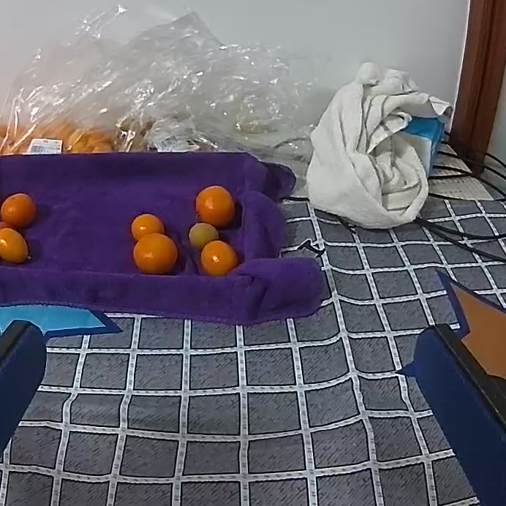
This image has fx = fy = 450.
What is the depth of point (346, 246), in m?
0.436
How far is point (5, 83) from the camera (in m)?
0.623
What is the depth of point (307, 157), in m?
0.566
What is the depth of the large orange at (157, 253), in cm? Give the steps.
Real size ~ 4.0 cm
Edge pixels: (133, 253), (178, 253)
Size in the image = 178 - 133 = 45 px
Depth = focal length * real size / size in the image = 450 * 4.0 / 45 = 40.0 cm
